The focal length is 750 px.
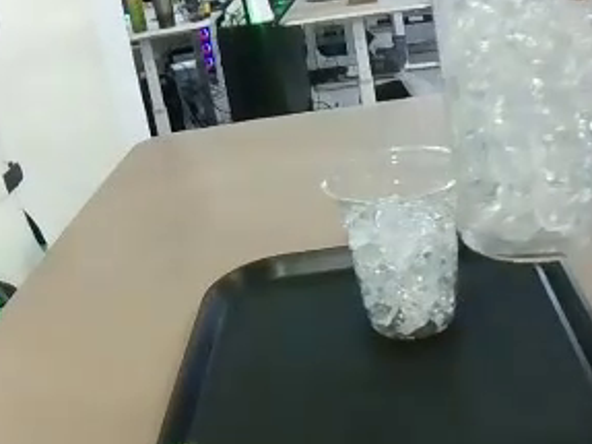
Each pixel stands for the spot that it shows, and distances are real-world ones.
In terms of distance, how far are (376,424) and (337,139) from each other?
52.5cm

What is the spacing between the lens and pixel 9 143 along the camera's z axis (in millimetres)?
1963

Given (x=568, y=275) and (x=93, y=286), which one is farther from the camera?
(x=93, y=286)

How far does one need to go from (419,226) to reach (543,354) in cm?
11.0

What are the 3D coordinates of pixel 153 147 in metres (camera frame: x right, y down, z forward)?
(-0.197, -0.102, 1.023)

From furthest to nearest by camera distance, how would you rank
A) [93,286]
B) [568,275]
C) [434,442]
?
[93,286] → [568,275] → [434,442]

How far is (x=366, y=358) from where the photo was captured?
47.2cm

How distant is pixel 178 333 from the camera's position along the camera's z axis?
1.809 feet

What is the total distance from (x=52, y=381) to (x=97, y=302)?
0.368ft

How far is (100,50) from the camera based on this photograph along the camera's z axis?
6.217 feet

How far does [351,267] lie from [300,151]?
0.33m

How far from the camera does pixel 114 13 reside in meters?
2.01

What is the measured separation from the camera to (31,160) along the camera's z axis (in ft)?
6.52

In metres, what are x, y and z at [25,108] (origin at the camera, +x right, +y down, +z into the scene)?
(-0.733, -0.305, 1.934)

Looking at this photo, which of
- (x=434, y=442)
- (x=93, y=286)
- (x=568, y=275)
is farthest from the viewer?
(x=93, y=286)

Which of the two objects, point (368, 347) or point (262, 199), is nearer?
point (368, 347)

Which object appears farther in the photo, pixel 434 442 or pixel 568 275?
pixel 568 275

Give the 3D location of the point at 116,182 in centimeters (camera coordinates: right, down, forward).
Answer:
(-22.4, -4.8, 91.9)

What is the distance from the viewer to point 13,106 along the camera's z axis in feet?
6.33

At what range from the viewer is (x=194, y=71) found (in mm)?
3818

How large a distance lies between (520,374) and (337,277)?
190 millimetres

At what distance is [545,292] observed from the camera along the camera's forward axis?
49.7cm

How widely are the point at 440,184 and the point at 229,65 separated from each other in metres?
2.82
